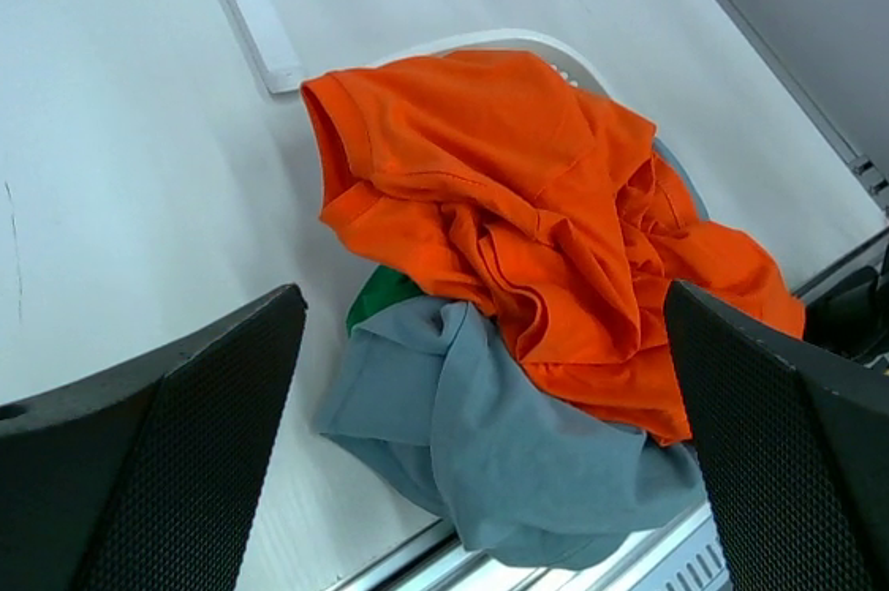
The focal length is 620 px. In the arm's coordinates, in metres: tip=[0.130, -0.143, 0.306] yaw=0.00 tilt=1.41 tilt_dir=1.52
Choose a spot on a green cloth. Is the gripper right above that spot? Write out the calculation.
Green cloth: at (386, 288)
Spot straight below the gripper: (338, 467)
Offset right in the picture ≈ 0.010 m
Offset up in the picture ≈ 0.095 m
Picture right, in the arm's axes = (cos(yaw), sin(yaw)) = (cos(0.00), sin(0.00)) = (1.000, 0.000)
Picture up, in the arm's axes = (-sin(yaw), cos(yaw)) = (0.000, 1.000)
Move = offset right * picture right + offset up * picture up = 0.010 * (1.000, 0.000) + 0.095 * (0.000, 1.000) = (0.010, 0.095) m
New position = tip + move = (0.130, -0.143) + (0.010, 0.095) = (0.140, -0.048) m
Distance to move = sqrt(0.010^2 + 0.095^2) = 0.096 m
Lined up (within 0.02 m)? 0.096 >= 0.02, so no
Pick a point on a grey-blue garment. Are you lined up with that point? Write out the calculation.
Grey-blue garment: at (538, 482)
Spot straight below the gripper: (338, 467)
Offset right in the picture ≈ 0.085 m
Offset up in the picture ≈ -0.020 m
Picture right, in the arm's axes = (cos(yaw), sin(yaw)) = (cos(0.00), sin(0.00)) = (1.000, 0.000)
Picture up, in the arm's axes = (-sin(yaw), cos(yaw)) = (0.000, 1.000)
Move = offset right * picture right + offset up * picture up = 0.085 * (1.000, 0.000) + (-0.020) * (0.000, 1.000) = (0.085, -0.020) m
New position = tip + move = (0.130, -0.143) + (0.085, -0.020) = (0.215, -0.163) m
Distance to move = sqrt(0.085^2 + (-0.020)^2) = 0.087 m
Lined up (within 0.02 m)? 0.087 >= 0.02, so no
